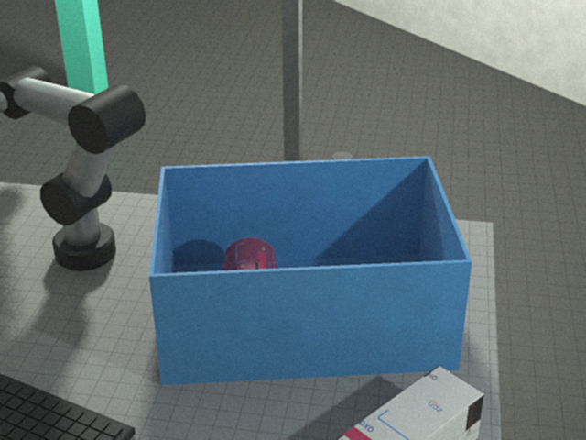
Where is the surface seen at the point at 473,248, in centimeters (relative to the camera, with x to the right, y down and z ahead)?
(27.8, 4.4, 139.2)

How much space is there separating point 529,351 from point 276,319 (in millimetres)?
1535

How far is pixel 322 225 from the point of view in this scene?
1334 mm

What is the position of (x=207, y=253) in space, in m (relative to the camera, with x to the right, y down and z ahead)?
(-0.127, 0.050, 1.348)

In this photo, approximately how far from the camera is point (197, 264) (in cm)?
135.8

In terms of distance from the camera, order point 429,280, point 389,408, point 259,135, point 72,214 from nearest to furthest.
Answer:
point 389,408 < point 429,280 < point 72,214 < point 259,135

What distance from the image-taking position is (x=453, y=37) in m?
4.224

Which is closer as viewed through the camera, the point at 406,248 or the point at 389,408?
the point at 389,408

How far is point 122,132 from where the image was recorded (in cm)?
119.5

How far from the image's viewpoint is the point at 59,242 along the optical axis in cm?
135.3

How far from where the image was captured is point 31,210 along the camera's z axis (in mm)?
1496

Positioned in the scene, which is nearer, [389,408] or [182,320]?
[389,408]

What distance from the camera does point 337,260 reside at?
1.363 meters

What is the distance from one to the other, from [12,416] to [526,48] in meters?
3.267

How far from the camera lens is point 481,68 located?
13.374 ft

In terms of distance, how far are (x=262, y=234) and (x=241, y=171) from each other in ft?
0.361

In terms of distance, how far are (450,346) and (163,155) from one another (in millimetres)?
2410

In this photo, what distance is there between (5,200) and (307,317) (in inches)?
26.56

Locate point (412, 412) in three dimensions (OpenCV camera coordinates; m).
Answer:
(0.132, 0.212, 1.002)

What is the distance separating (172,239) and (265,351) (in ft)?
0.936

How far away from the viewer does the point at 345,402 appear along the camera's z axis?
111.4 centimetres

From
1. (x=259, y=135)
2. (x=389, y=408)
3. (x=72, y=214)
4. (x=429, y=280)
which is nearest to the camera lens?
(x=389, y=408)

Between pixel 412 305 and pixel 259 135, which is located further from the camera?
pixel 259 135
